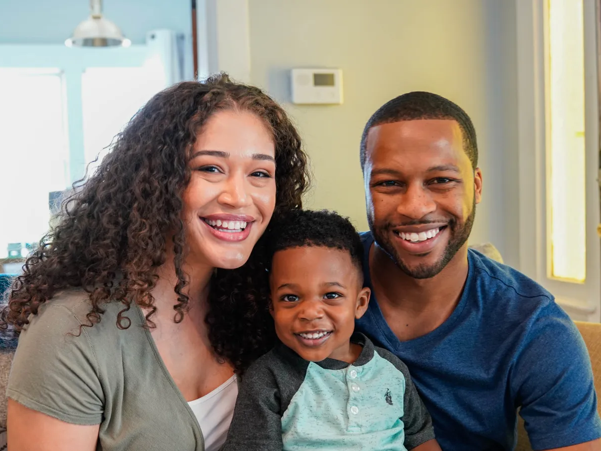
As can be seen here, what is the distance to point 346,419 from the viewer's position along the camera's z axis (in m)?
1.37

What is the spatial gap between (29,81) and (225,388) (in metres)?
5.37

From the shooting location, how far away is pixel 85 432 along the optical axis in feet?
4.09

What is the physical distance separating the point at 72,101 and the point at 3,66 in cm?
61

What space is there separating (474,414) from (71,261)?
0.84 m

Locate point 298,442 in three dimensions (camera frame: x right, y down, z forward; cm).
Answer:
(0, 41, 135)

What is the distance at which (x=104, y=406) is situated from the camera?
1.28m

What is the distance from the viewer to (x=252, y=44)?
3.21 m

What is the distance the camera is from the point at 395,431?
4.57ft

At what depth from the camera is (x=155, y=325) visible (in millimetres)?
1349

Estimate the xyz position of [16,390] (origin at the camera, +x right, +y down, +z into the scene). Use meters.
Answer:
(-0.47, 0.27, 1.20)

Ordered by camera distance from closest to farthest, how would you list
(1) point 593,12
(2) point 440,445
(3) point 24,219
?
(2) point 440,445 → (1) point 593,12 → (3) point 24,219

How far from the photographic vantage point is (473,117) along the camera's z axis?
3.43 metres

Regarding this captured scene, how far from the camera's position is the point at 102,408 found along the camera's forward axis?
1.28 meters

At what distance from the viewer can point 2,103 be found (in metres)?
6.10

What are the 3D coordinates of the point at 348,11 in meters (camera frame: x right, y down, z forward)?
(0.22, -0.99, 3.29)

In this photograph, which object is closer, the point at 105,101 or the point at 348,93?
the point at 348,93

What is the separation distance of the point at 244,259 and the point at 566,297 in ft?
7.20

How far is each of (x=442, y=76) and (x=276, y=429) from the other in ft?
8.03

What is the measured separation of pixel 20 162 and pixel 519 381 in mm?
5581

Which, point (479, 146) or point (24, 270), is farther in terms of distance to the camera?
point (479, 146)

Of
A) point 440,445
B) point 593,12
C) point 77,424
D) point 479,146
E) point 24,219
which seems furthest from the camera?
point 24,219
